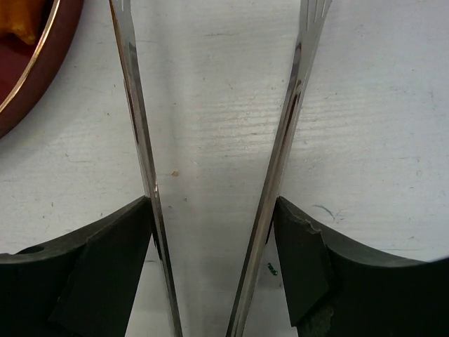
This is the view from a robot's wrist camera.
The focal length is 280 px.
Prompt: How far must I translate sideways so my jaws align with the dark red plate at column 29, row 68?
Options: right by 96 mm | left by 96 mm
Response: left by 96 mm

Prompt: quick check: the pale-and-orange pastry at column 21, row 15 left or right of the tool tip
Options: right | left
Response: left

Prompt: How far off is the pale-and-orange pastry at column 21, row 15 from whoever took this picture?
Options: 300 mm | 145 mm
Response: 145 mm

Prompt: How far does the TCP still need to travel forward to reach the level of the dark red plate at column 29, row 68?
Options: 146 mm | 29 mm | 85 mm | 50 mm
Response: 50 mm

